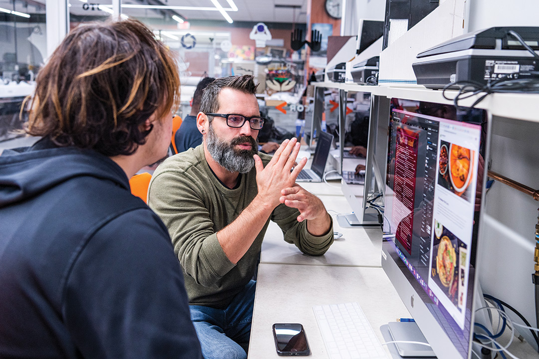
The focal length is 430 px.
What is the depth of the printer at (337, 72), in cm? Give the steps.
Edges: (341, 62), (341, 82)
Actual span ≈ 13.9 cm
Span in the image = 82 - 62 = 20 px
Depth = focal length · actual span / span in the image = 430 · 13.9 / 20 = 298.9 cm
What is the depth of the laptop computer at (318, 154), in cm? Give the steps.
Edges: (332, 134), (307, 181)
Actual span ≈ 37.4 cm
Span in the image = √((332 - 307)² + (181 - 134)²) = 53 px
Depth = focal length · actual span / span in the image = 430 · 37.4 / 53 = 303.4 cm
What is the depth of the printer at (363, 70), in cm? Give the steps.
Edges: (373, 56), (373, 85)
Actual span ≈ 13.4 cm
Span in the image = 85 - 56 = 29 px
Depth = focal length · actual span / span in the image = 430 · 13.4 / 29 = 198.7 cm
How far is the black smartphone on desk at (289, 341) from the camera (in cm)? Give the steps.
Edges: (274, 339), (307, 339)
Actual span ≈ 7.8 cm
Span in the image = 307 - 274 = 33 px
Depth = focal length · actual span / span in the image = 430 · 7.8 / 33 = 101.6 cm
